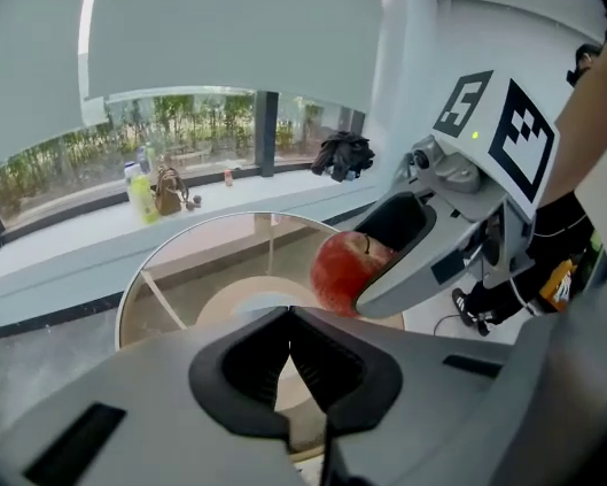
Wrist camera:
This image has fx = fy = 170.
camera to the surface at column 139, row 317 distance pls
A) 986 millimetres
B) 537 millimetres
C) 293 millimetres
C) 293 millimetres
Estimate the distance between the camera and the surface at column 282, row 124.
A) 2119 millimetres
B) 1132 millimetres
B) 1132 millimetres
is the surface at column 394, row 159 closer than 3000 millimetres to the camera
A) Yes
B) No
A) Yes
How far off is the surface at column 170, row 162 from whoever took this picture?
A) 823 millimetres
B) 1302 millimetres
A) 823 millimetres
